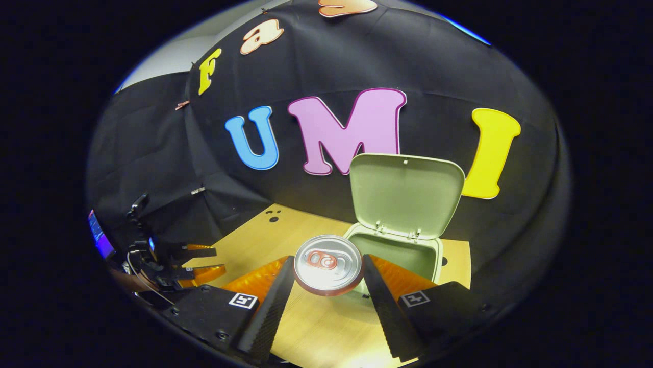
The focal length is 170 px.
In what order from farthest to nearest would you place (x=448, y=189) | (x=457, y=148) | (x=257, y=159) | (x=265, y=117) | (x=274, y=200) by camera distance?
(x=274, y=200) > (x=257, y=159) > (x=265, y=117) > (x=457, y=148) > (x=448, y=189)

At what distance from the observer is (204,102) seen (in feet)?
2.00

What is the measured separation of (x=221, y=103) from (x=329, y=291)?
2.911ft

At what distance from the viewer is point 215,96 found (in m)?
0.55

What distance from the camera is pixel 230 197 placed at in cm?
98.8

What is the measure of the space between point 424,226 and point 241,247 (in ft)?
2.37

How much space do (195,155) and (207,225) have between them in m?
0.54

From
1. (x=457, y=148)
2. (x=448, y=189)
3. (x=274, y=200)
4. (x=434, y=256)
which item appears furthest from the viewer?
(x=274, y=200)

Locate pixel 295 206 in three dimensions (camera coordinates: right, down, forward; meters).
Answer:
(-0.169, 0.099, 0.871)

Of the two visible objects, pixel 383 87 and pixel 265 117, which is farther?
pixel 265 117

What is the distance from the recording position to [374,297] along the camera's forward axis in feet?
0.30

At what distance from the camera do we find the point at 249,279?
94mm

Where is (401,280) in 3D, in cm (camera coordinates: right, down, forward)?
(5.2, 7.1, 9.0)

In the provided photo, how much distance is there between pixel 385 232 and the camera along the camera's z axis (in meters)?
0.31

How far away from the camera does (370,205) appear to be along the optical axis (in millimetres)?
301

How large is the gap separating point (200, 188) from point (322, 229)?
845 millimetres

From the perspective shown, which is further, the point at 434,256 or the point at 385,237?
the point at 385,237

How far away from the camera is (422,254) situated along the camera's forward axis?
0.965 ft

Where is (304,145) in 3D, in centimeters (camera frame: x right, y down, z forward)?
(-7.2, -16.8, 52.3)

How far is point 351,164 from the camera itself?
267 millimetres

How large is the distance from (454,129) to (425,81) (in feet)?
0.47

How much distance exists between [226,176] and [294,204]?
537 mm

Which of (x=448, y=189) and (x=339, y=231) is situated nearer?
(x=448, y=189)
